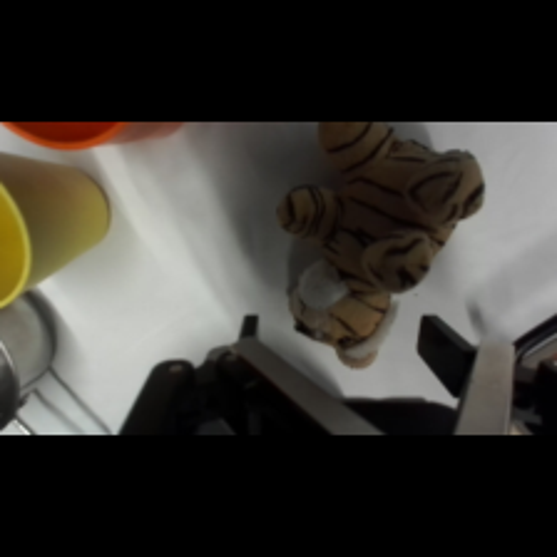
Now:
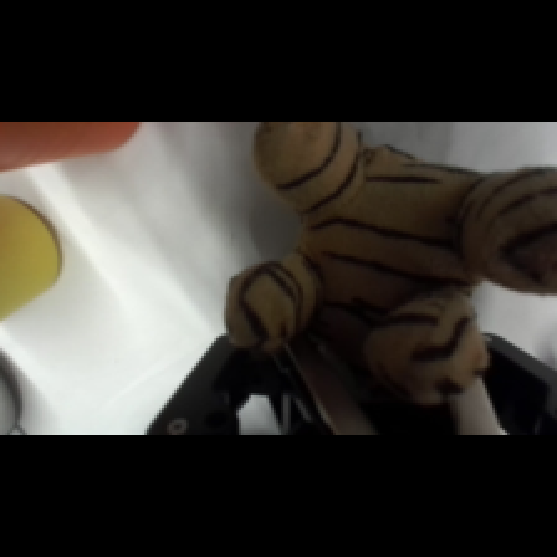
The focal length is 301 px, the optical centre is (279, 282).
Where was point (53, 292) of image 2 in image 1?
[99, 249]
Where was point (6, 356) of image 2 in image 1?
[49, 304]
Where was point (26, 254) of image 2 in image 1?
[92, 214]
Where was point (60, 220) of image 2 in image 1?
[114, 191]
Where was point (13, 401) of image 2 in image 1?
[51, 343]
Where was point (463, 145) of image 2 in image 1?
hidden
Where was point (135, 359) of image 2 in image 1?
[161, 308]
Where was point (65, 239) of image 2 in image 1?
[116, 207]
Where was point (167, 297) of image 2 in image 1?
[194, 257]
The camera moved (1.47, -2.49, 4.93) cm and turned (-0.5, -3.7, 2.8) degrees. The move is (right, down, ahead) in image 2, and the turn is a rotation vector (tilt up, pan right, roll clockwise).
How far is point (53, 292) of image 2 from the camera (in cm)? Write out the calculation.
Same point in image 1: (99, 249)
Lens distortion: small
Without the rotation = (99, 249) rotated by (0.5, 3.7, -2.8) degrees = (123, 256)
Parallax in x = 123 − 53 = 70 px
Pixels from centre = 123 − 279 = -156 px
Depth = (focal length × move right − pixels from centre × move ahead) ÷ parallax = (301 × 1.47 − (-156) × 4.93) ÷ 70 = (442.47 − (-769.08)) ÷ 70 = 1211.55 ÷ 70 = 17.3 cm
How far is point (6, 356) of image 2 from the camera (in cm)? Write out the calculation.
Same point in image 1: (49, 304)
Lens distortion: small
Without the rotation = (49, 304) rotated by (0.5, 3.7, -2.8) degrees = (80, 311)
Parallax in x = 80 − 6 = 74 px
Pixels from centre = 80 − 279 = -199 px
Depth = (focal length × move right − pixels from centre × move ahead) ÷ parallax = (301 × 1.47 − (-199) × 4.93) ÷ 74 = (442.47 − (-981.07)) ÷ 74 = 1423.54 ÷ 74 = 19.2 cm
